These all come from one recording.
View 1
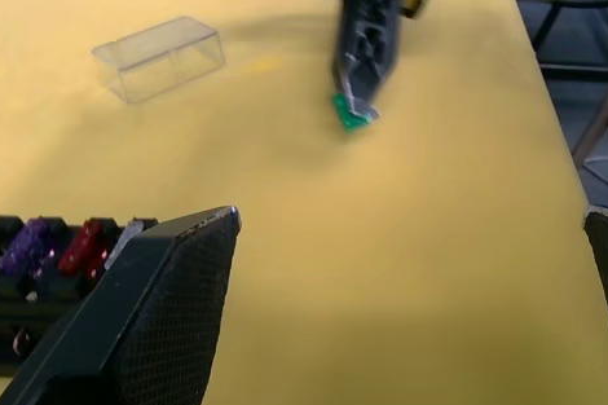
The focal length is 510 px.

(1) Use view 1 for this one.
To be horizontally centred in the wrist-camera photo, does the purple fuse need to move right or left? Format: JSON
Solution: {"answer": "right"}
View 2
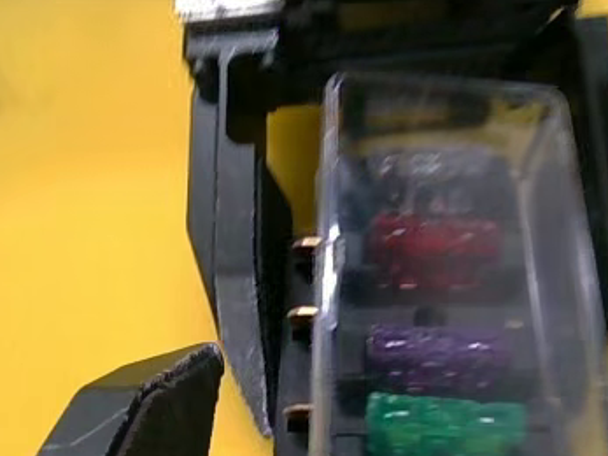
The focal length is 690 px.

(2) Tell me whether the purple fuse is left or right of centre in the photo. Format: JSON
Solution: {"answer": "right"}
